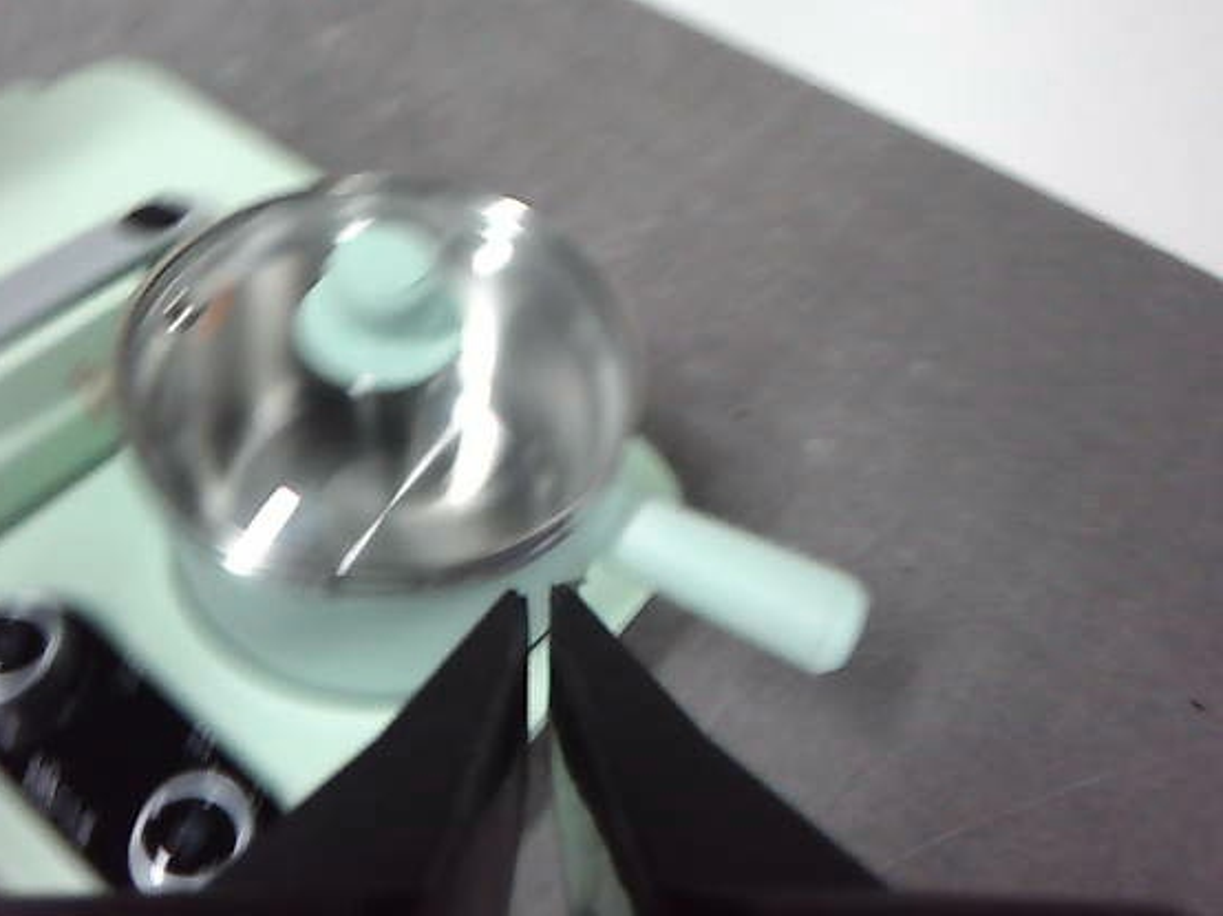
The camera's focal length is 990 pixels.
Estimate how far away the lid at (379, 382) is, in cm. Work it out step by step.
True span ≈ 15.1 cm
Opposite edges: (120, 382), (632, 382)
Span in pixels = 632 - 120 = 512 px
Distance = focal length × true span / span in pixels = 990 × 15.1 / 512 = 29.2 cm
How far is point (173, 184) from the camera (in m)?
0.419
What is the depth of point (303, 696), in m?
0.325
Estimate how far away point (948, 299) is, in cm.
56.5
